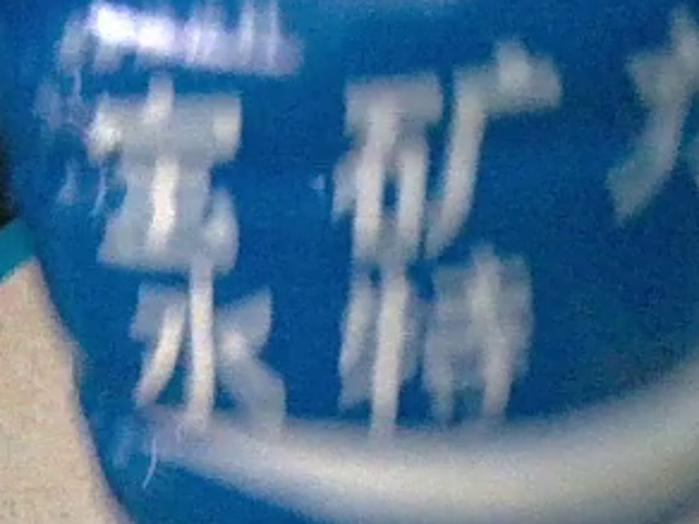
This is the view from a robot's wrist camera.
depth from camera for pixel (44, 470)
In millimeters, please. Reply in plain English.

Pixel (44, 470) appears at a camera distance of 582 millimeters.

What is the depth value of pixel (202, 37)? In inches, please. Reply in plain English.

Along the camera's viewing axis, pixel (202, 37) is 2.4 inches out.

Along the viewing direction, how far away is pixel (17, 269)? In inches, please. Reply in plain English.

Pixel (17, 269) sits 29.0 inches from the camera.

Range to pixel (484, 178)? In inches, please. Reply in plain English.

In this image, the depth of pixel (484, 178) is roughly 2.4 inches.

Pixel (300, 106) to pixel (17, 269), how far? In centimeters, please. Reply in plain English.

The 3D distance between pixel (300, 106) and pixel (17, 269) comes to 72.2 centimeters.

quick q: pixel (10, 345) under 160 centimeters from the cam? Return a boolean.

True

